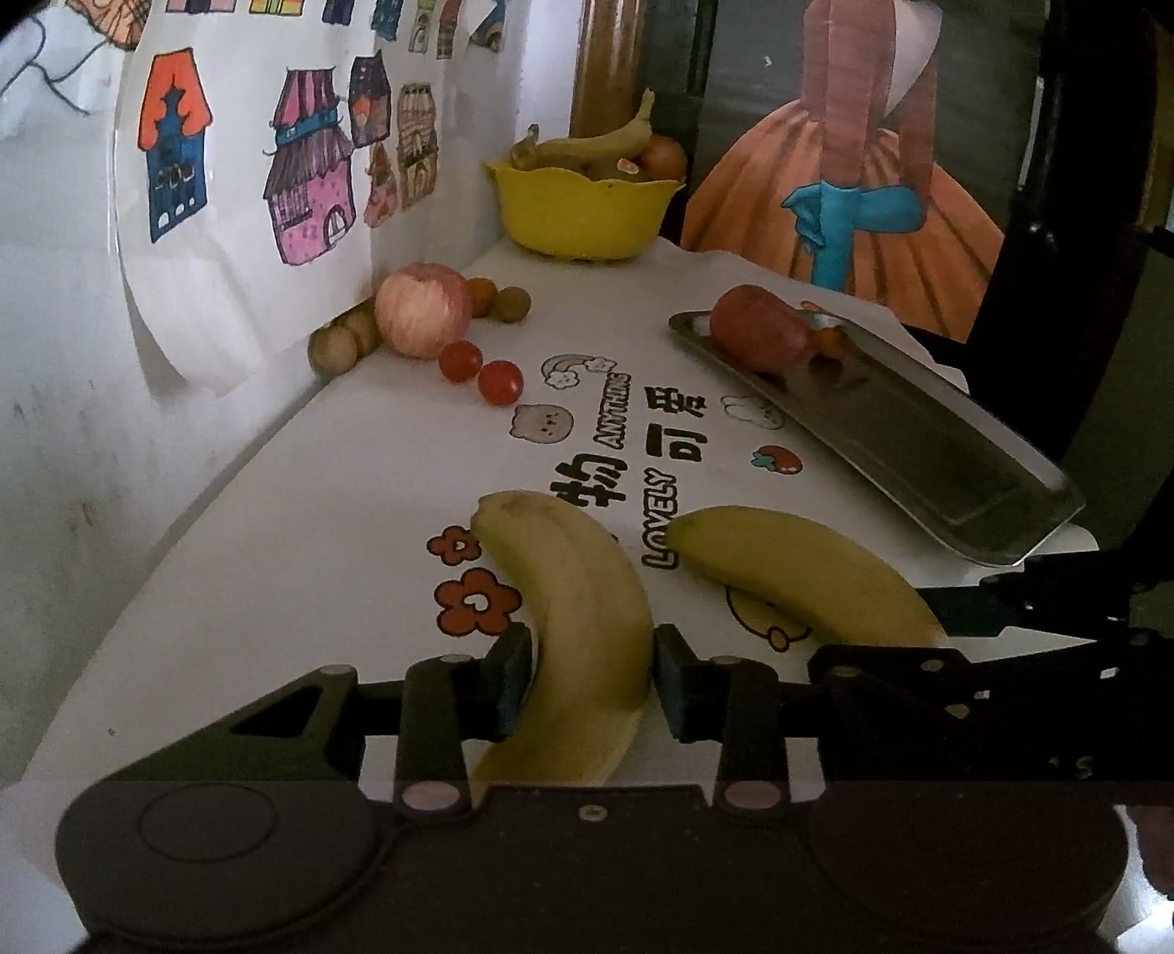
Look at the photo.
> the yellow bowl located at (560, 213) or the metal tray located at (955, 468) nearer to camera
Going with the metal tray.
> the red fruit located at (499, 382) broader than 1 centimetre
Yes.
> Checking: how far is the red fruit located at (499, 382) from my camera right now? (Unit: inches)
I'd say 11 inches.
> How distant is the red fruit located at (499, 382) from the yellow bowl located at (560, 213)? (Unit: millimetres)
Roughly 293 millimetres in a straight line.
